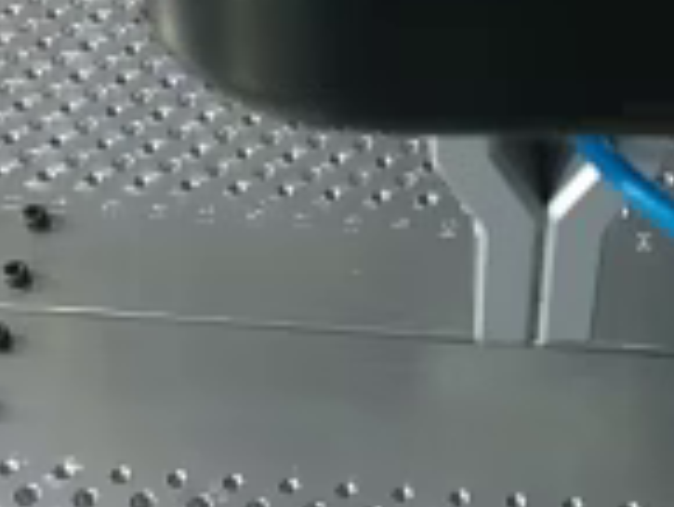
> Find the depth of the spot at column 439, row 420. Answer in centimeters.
51.5 centimeters
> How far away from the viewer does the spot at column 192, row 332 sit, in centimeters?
54.4 centimeters
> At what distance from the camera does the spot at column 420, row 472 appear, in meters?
0.502 meters
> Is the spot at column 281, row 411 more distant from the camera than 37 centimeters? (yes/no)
yes
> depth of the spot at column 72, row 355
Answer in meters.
0.540 meters
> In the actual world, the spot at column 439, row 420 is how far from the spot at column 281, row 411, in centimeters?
5.8 centimeters
